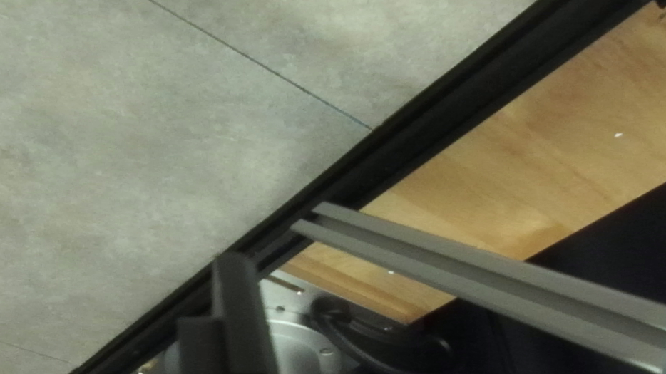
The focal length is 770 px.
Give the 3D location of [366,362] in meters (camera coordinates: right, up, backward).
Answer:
(0.022, -0.117, -0.516)

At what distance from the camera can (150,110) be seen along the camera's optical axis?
0.361 metres

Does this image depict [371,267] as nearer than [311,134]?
No

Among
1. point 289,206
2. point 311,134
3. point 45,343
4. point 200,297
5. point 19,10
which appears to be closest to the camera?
point 19,10

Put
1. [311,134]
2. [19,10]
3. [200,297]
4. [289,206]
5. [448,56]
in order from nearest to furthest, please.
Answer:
[19,10]
[448,56]
[311,134]
[289,206]
[200,297]

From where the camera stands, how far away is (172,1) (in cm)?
31.6

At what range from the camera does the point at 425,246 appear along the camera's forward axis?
0.361 meters

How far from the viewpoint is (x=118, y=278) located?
0.464 m

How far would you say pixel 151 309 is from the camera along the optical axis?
49.3 centimetres

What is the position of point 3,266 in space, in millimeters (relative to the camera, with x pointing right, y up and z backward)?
(-202, -48, -447)

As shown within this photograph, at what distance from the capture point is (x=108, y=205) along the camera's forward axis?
41.0 cm

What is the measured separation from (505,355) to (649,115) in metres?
0.263

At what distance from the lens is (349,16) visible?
330 millimetres

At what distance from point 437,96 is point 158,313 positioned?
0.782 ft

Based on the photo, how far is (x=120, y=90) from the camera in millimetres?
350

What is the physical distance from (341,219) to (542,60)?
0.125 meters

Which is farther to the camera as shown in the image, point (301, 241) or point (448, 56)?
point (301, 241)

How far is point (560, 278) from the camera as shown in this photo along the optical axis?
309mm

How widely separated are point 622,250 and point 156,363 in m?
0.343

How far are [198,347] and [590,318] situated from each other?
0.666ft

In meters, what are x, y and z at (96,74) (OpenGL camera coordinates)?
(-0.106, 0.051, -0.341)

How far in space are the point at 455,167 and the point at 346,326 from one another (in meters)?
0.147

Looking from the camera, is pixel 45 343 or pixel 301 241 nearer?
pixel 301 241
